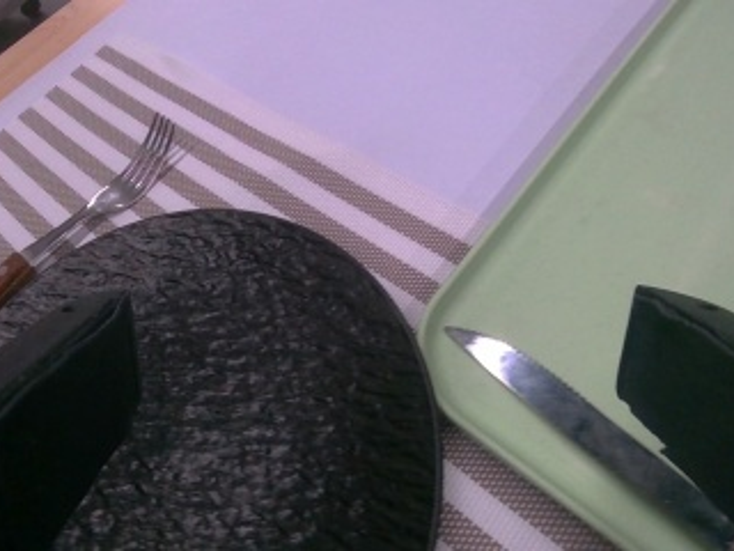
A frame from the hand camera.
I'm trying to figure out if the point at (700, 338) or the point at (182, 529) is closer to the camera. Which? the point at (700, 338)
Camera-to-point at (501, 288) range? 20.9 cm
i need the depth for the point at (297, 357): 19.5 cm
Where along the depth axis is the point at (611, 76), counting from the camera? 24.2 cm
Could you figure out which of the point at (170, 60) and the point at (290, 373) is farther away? the point at (170, 60)
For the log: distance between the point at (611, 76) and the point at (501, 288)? 12.0 cm
